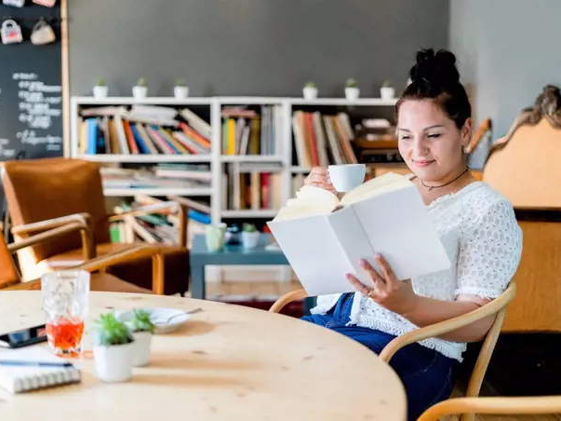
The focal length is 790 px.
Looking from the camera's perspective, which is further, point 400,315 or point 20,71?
point 20,71

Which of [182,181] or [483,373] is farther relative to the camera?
[182,181]

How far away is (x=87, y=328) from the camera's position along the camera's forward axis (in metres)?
1.40

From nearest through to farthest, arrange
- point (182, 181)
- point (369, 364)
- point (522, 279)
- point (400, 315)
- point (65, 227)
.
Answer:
point (369, 364) → point (400, 315) → point (522, 279) → point (65, 227) → point (182, 181)

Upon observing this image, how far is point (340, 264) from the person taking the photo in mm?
1395

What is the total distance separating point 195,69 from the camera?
16.6 feet

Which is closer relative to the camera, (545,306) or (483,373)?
(483,373)

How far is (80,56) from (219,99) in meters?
0.94

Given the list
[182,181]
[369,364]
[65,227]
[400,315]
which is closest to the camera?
[369,364]

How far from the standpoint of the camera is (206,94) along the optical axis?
5.07 meters

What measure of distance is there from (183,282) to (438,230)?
2.18 metres

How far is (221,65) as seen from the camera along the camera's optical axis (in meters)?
5.06

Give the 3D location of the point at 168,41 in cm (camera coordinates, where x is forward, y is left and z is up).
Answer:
(501, 71, 107)

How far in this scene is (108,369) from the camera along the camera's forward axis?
3.68ft

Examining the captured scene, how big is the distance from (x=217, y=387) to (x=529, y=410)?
0.46 metres

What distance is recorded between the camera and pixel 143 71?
5017 mm

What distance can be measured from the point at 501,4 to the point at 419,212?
3340 millimetres

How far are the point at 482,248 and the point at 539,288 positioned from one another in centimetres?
108

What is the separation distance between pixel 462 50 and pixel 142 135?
2.04 m

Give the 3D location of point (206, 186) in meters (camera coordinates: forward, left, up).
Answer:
(4.96, 0.47, 0.15)

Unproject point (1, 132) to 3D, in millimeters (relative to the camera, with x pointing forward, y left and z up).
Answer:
(4967, 1760, 490)

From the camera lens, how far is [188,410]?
1025mm

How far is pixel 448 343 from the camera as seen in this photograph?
1665 millimetres
